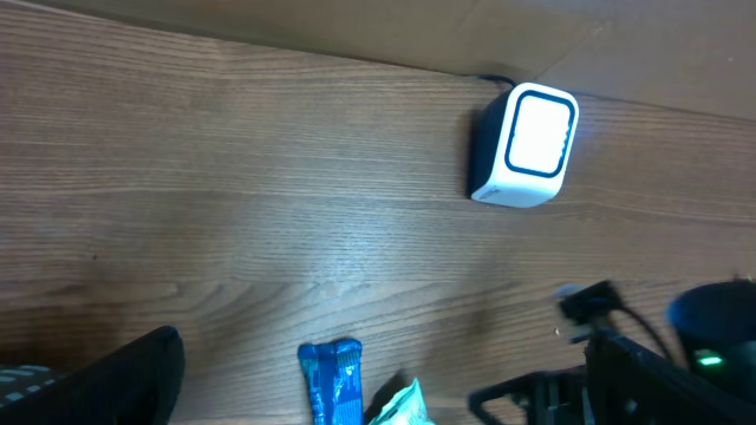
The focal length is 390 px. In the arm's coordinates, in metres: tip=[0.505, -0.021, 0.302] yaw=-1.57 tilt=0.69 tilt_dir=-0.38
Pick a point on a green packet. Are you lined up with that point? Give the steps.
Green packet: at (410, 401)
Spot straight below the gripper: (287, 298)
Gap right in the image ≈ 0.117 m
Gap up in the image ≈ -0.096 m
Image right, in the arm's axes = (cos(yaw), sin(yaw)) = (cos(-1.57), sin(-1.57)) = (0.001, -1.000)
Image up, in the arm's axes = (-sin(yaw), cos(yaw)) = (1.000, 0.001)
Move = gap right · image right + gap up · image up = 0.117 · (0.001, -1.000) + (-0.096) · (1.000, 0.001) = (-0.096, -0.117) m
Target = tip + move = (0.505, -0.021) + (-0.096, -0.117) = (0.409, -0.138) m
Length of the move = √((-0.096)² + (-0.117)²) = 0.151 m
Lined up (within 0.02 m)? 0.151 ≥ 0.02, so no
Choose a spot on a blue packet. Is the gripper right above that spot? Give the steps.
Blue packet: at (328, 360)
Spot straight below the gripper: (287, 298)
Gap right in the image ≈ 0.041 m
Gap up in the image ≈ -0.058 m
Image right, in the arm's axes = (cos(yaw), sin(yaw)) = (cos(-1.57), sin(-1.57)) = (0.001, -1.000)
Image up, in the arm's axes = (-sin(yaw), cos(yaw)) = (1.000, 0.001)
Move = gap right · image right + gap up · image up = 0.041 · (0.001, -1.000) + (-0.058) · (1.000, 0.001) = (-0.058, -0.041) m
Target = tip + move = (0.505, -0.021) + (-0.058, -0.041) = (0.447, -0.062) m
Length of the move = √((-0.058)² + (-0.041)²) = 0.071 m
Lined up (within 0.02 m)? 0.071 ≥ 0.02, so no
